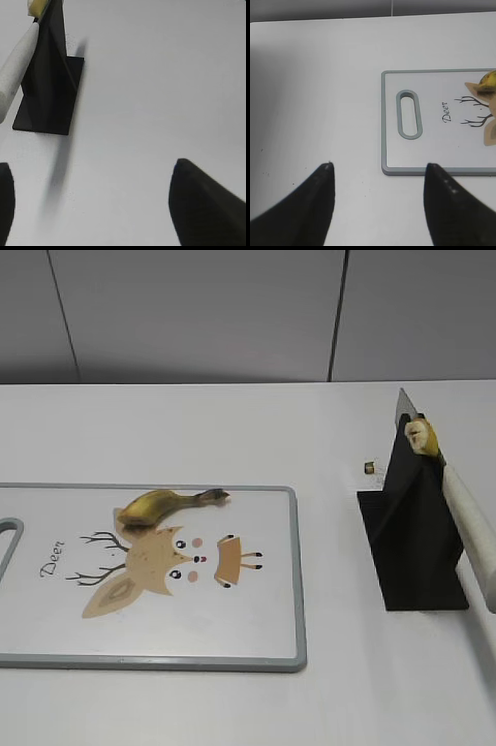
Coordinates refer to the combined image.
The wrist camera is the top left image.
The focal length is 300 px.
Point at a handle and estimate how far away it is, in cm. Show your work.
Location: (12, 68)
Edges: (2, 67), (23, 76)
Size in pixels = sqrt((23 - 2)**2 + (76 - 67)**2) = 23 px
True size ~ 2.1 cm
Depth = focal length * true size / size in pixels = 300 * 2.1 / 23 = 27.4 cm
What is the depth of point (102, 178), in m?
0.399
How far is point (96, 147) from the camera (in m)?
0.427
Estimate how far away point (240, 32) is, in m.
0.592
